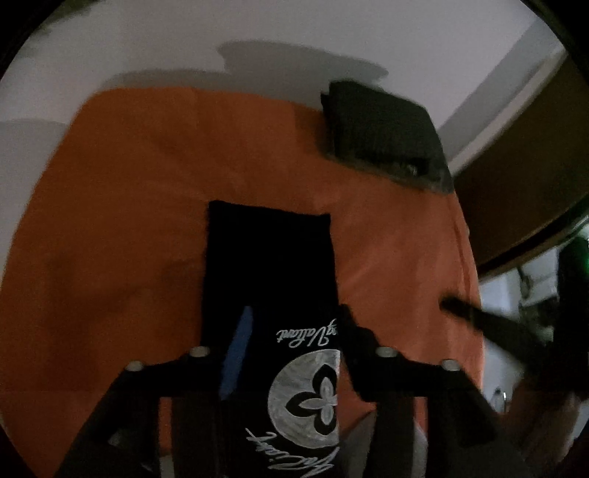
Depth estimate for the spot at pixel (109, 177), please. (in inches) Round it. approximately 14 in
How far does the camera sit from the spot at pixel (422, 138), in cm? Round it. approximately 51 cm
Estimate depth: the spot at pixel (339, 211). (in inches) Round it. approximately 21 in
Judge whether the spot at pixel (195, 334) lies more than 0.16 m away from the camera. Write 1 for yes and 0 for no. 1
